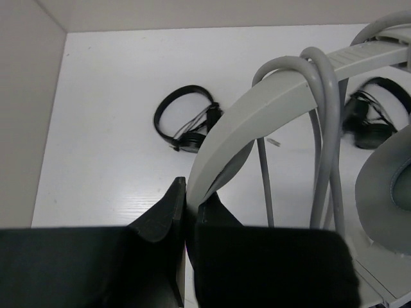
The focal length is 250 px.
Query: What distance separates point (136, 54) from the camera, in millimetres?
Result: 653mm.
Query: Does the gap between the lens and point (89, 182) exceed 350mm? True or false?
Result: True.
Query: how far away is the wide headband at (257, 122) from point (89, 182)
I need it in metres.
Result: 0.58m.
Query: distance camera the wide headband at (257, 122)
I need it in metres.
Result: 0.08m.
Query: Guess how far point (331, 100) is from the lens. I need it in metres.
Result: 0.08m.
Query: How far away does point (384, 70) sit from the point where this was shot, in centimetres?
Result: 59cm.
